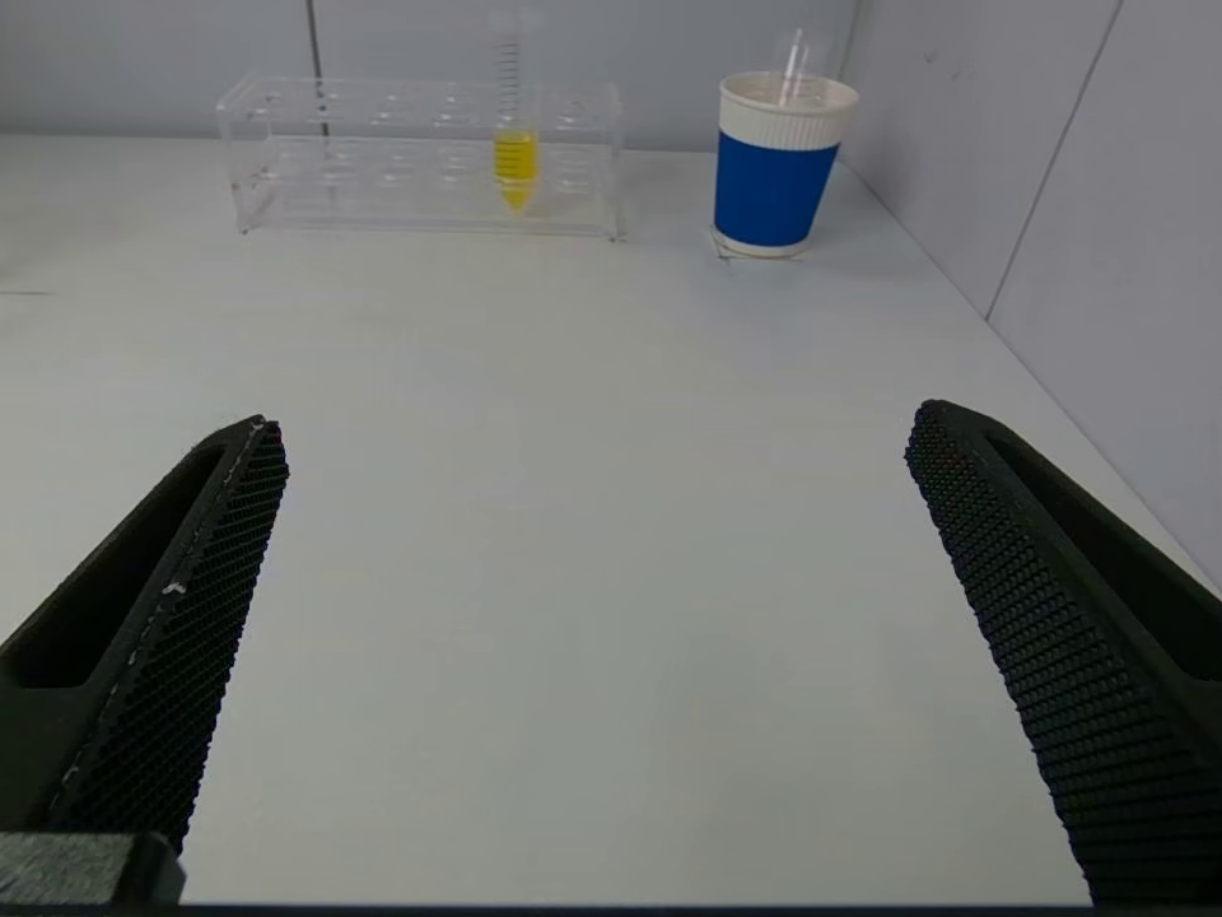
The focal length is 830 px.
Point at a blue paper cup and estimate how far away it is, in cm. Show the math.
Position in the image: (778, 138)
Edges: (781, 256), (789, 102)
Span in the image = sqrt((789 - 781)**2 + (256 - 102)**2) = 154 px
Actual span ~ 9.0 cm
Distance = focal length * actual span / span in the image = 830 * 9.0 / 154 = 48.5 cm
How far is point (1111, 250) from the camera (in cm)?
35.2
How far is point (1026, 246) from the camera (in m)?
0.411
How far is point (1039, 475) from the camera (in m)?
0.102
